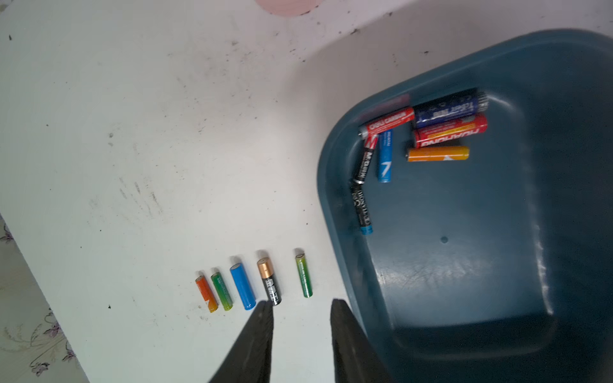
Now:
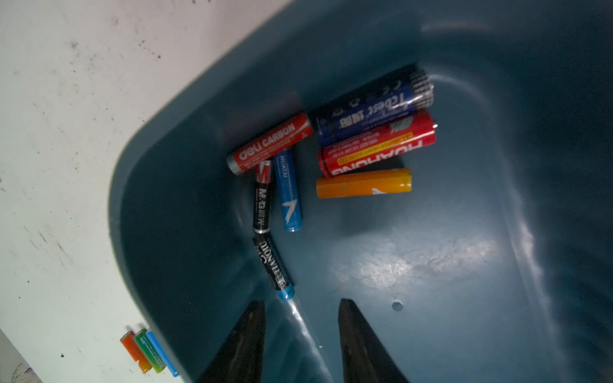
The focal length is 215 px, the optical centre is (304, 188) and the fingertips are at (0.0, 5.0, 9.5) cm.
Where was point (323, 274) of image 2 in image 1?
[398, 215]
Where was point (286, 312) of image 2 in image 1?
[364, 245]
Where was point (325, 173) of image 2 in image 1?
[417, 144]
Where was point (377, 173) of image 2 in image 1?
[448, 147]
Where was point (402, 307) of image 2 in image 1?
[448, 240]
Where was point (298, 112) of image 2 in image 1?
[407, 105]
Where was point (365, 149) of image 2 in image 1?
[445, 131]
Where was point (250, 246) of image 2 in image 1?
[348, 193]
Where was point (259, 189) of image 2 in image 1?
[367, 152]
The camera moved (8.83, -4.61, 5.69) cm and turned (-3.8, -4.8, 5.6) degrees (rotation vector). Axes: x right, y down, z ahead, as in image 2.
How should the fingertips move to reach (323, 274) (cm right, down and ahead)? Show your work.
Same point in image 1: (398, 215)
Lens distortion: small
With the camera's turn undone = (398, 215) rotated by (3.8, 4.8, -5.6) degrees = (421, 191)
Shift in x = 421 − 323 = 98 px
Pixels from centre = 421 − 304 = 117 px
Depth = (focal length × move right − pixels from centre × move ahead) / shift = (215 × 8.83 − 117 × 5.69) / 98 = (1898.45 − 665.73) / 98 = 1232.72 / 98 = 12.6 cm
Right of the camera ≈ 1.2 cm
Down from the camera ≈ 4.7 cm
From the fingertips = (right, down, depth) − fingertips = (1.2, 4.7, 12.6) − (0.0, 5.0, 9.5) = (1.2, -0.3, 3.1) cm
Between the fingers? no
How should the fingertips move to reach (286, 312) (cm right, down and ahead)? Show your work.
Same point in image 1: (364, 245)
Lens distortion: small
With the camera's turn undone = (364, 245) rotated by (3.8, 4.8, -5.6) degrees = (388, 224)
Shift in x = 388 − 286 = 102 px
Pixels from centre = 388 − 304 = 84 px
Depth = (focal length × move right − pixels from centre × move ahead) / shift = (215 × 8.83 − 84 × 5.69) / 102 = (1898.45 − 477.96) / 102 = 1420.49 / 102 = 13.9 cm
Right of the camera ≈ -1.1 cm
Down from the camera ≈ 7.5 cm
From the fingertips = (right, down, depth) − fingertips = (-1.1, 7.5, 13.9) − (0.0, 5.0, 9.5) = (-1.1, 2.5, 4.4) cm
Between the fingers? no
